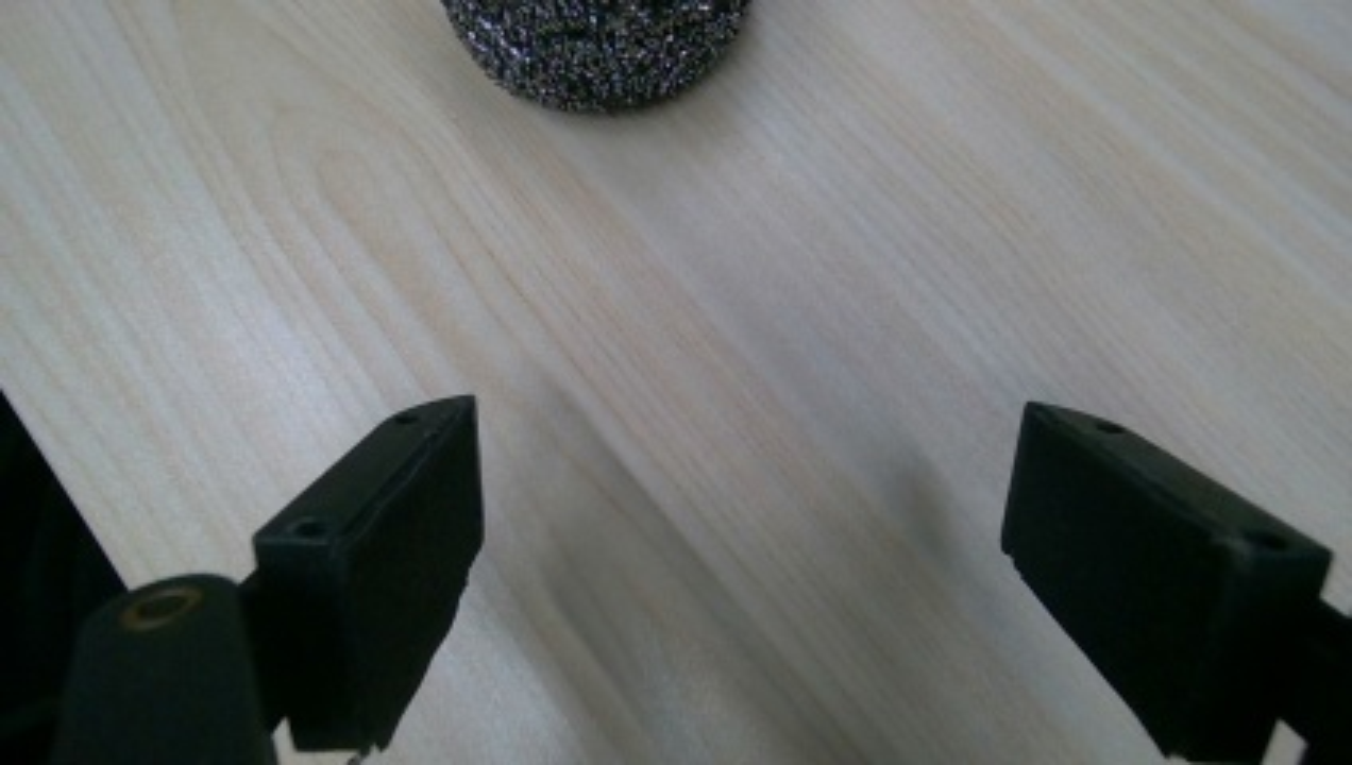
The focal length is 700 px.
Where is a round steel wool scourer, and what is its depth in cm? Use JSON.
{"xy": [578, 55], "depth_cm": 11.2}
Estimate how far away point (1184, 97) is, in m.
0.13
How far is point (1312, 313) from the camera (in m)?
0.12
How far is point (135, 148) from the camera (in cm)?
13.3
